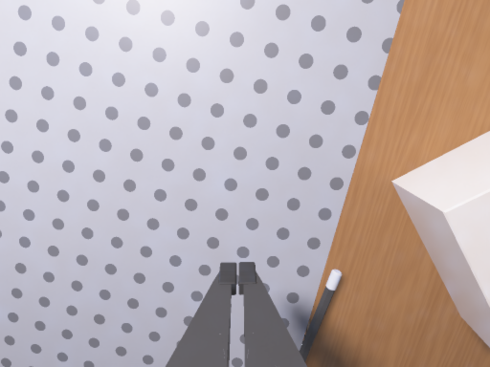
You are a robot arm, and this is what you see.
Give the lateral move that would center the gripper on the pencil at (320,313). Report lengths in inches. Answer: I'd say 2.4 inches to the right.
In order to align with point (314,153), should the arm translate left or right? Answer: Right, no doubt.
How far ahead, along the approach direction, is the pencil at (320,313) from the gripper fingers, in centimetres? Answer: Something like 4.8 centimetres.
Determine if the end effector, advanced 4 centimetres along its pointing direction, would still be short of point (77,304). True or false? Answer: True
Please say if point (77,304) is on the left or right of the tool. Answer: That's left.
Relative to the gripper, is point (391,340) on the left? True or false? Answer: False
